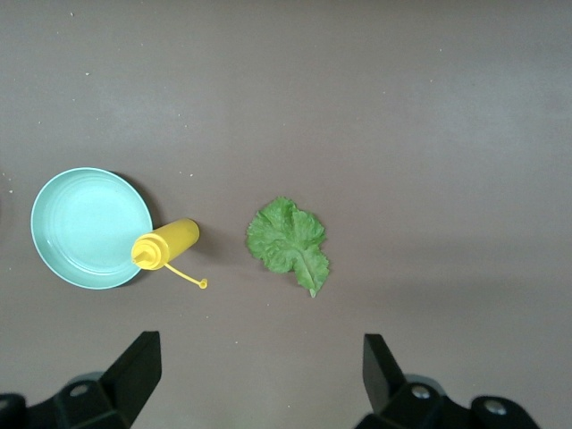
please estimate depth for the point at 278,109
I need it in centimeters. Answer in JSON.

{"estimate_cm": 53.5}

Estimate the real-world distance between the point at 252,222 and the point at 481,236. I need it in centimeters. Answer in JSON.

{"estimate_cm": 36.8}

Distance of the point at 384,312 from the lens, in centimeters? Answer in JSON.

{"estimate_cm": 57.6}

what is distance of the point at 252,222 to the camera
I need it in centimeters. Answer in JSON.

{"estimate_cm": 56.1}

Measure how far the point at 554,415 and the point at 260,138 are from each other. I need it in centimeters. Answer in JSON.

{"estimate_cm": 68.5}

How far apart are the point at 278,109 and the point at 191,373 in real space, point to point, in centimeters? Answer in JSON.

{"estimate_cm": 47.5}

depth from camera for the point at 260,138
I need it in centimeters. Answer in JSON.

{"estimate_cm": 54.2}

